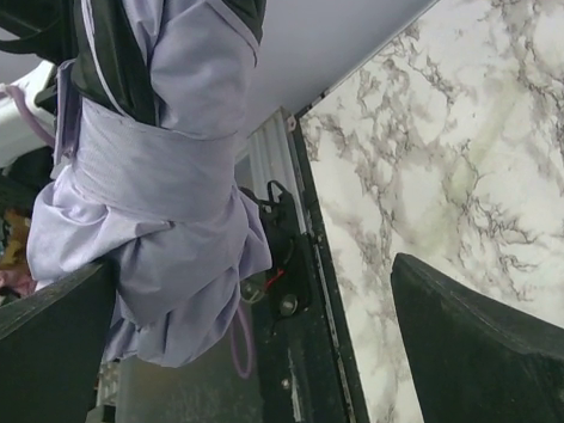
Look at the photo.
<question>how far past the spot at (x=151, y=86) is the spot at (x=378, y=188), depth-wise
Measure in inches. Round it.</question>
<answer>Approximately 20 inches</answer>
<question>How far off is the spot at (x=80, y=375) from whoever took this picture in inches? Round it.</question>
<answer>Approximately 5 inches</answer>
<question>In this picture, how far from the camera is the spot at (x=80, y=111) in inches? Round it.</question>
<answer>Approximately 5 inches</answer>
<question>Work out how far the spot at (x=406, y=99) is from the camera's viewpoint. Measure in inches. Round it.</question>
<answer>Approximately 25 inches</answer>
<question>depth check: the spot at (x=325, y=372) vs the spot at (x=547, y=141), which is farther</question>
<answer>The spot at (x=325, y=372)</answer>
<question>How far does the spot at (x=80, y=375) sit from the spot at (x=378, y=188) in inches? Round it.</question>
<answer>Approximately 21 inches</answer>
